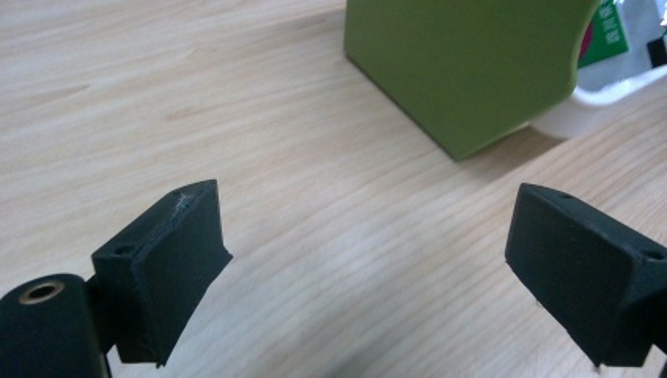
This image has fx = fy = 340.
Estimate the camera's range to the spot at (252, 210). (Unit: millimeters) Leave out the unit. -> 163
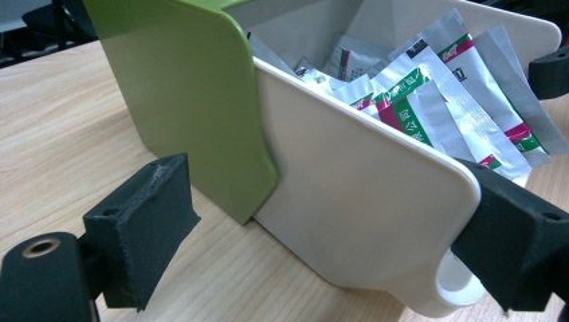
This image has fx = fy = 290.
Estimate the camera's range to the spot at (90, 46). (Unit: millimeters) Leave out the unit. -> 375
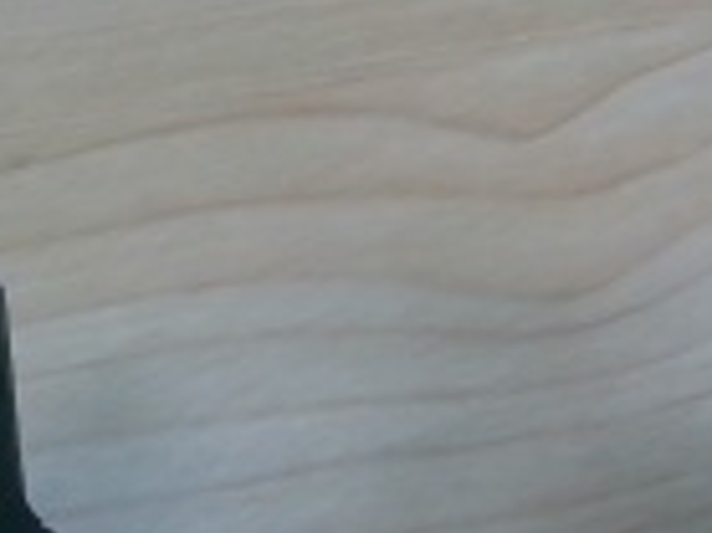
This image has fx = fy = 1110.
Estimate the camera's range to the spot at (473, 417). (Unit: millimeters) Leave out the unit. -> 124
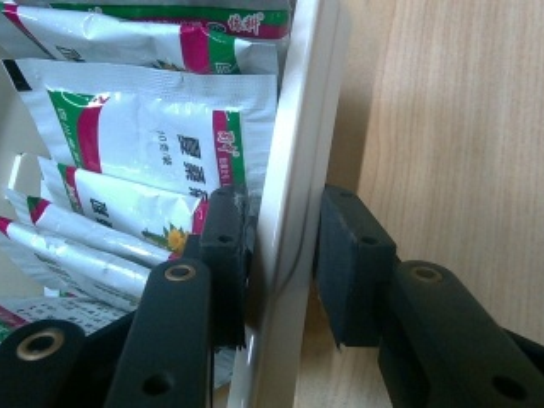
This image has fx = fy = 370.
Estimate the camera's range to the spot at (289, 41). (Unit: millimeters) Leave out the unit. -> 96
